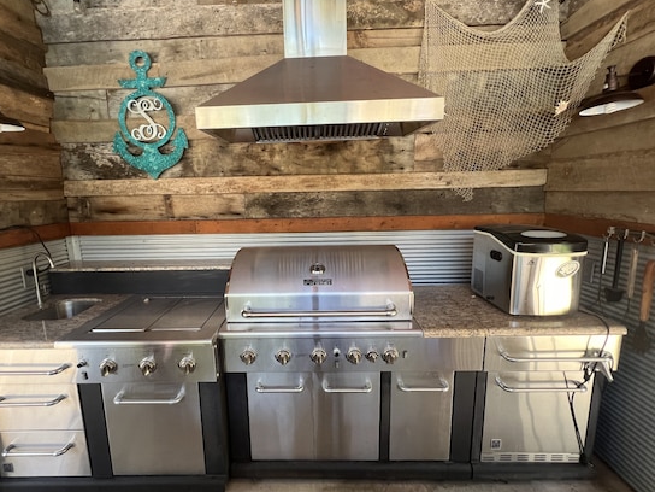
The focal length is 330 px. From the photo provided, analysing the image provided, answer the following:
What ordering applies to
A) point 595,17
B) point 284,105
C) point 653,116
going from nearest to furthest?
point 284,105 → point 653,116 → point 595,17

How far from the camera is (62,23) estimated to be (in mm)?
1916

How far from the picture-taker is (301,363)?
5.02 ft

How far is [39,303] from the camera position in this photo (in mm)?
1815

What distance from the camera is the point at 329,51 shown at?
157cm

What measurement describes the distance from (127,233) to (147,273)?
36cm

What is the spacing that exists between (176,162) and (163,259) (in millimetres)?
654

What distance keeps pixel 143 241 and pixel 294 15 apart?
1.63 m

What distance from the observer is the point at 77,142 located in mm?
2033

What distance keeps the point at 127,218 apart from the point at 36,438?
49.6 inches

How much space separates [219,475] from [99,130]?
2117mm

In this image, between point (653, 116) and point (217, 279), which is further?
point (217, 279)

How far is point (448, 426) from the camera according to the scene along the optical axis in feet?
5.39

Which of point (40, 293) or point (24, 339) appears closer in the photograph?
point (24, 339)

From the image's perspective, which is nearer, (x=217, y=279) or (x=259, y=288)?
(x=259, y=288)

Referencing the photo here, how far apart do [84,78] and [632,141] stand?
3006 millimetres

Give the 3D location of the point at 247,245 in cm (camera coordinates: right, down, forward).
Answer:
(-54, -1, 218)

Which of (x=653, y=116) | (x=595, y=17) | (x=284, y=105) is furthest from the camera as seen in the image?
(x=595, y=17)

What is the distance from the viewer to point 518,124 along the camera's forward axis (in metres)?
2.07

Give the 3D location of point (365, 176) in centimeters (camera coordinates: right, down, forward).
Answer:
(23, -44, 212)

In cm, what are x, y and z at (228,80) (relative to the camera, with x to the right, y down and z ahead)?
(-62, -103, 200)

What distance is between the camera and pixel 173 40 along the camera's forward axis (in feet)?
6.44

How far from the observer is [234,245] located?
218cm
